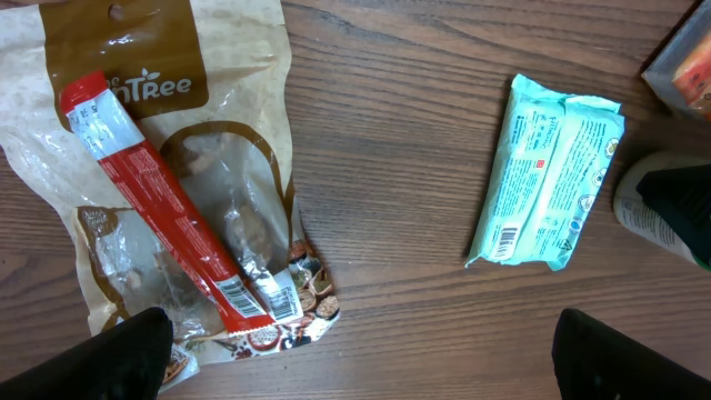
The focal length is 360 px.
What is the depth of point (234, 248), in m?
0.20
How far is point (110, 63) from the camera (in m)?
0.17
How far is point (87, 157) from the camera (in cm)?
17.7
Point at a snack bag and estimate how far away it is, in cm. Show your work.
Pixel: (191, 56)
Opposite edges: (45, 198), (291, 152)
Size in the image = √((291 − 45)² + (198 − 152)²) = 250 px
Physical size ≈ 13.5 cm
Distance = focal length × physical size / size in the image = 360 × 13.5 / 250 = 19.4 cm
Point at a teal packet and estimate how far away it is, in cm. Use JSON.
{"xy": [563, 128], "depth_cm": 21.8}
